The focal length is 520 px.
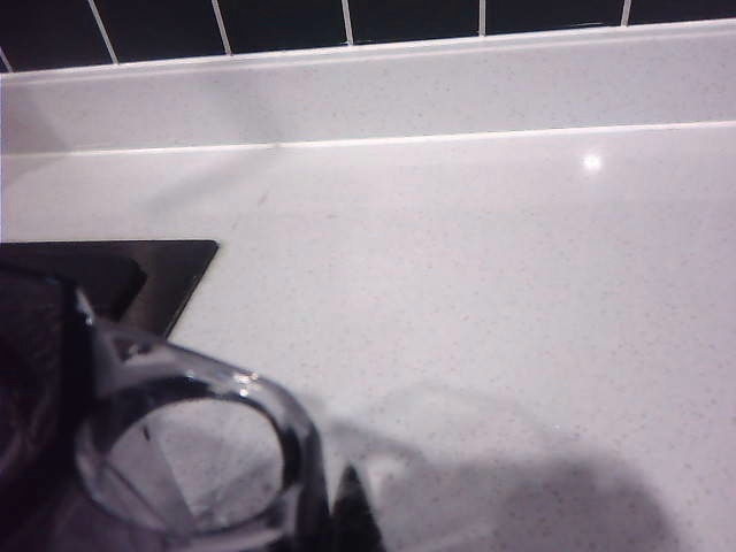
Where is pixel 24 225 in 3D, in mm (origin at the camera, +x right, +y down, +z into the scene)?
(-203, -28, 305)

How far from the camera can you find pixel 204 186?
0.320 m

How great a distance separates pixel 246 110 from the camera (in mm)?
338

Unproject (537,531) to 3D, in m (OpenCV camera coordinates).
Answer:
(0.045, 0.071, 0.145)

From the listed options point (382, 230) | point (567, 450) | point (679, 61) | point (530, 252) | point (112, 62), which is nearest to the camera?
point (567, 450)

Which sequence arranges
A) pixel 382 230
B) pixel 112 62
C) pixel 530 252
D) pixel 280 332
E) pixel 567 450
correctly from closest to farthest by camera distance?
pixel 567 450, pixel 280 332, pixel 530 252, pixel 382 230, pixel 112 62

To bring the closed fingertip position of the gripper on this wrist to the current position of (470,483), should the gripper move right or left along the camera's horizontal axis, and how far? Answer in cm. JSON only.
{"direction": "right", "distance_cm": 3.8}

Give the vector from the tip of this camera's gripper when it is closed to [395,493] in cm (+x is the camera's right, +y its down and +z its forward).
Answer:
(1.5, 2.9, 6.2)

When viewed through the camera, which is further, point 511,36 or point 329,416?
point 511,36

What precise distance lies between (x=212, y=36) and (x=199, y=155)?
2.98 inches

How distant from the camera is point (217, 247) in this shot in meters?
0.266

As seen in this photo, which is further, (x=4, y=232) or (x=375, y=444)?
(x=4, y=232)

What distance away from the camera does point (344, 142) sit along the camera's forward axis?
344 millimetres

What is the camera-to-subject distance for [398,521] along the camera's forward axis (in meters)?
0.152

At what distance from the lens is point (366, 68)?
1.025 feet

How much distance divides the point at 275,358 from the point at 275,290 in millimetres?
42

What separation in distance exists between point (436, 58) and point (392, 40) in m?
0.029

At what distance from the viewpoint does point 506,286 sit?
0.733 feet

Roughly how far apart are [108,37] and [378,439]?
0.304m

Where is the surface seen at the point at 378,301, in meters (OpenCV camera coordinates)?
(0.002, 0.012, 0.225)

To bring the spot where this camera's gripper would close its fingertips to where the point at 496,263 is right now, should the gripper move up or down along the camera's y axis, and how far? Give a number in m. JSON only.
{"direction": "up", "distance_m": 0.042}

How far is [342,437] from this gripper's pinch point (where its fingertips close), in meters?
0.081

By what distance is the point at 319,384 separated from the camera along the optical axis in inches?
7.61

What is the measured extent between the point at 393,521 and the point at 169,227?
0.205m

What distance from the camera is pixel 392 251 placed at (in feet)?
0.826

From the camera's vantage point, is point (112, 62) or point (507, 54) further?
point (112, 62)

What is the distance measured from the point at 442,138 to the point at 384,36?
0.230ft
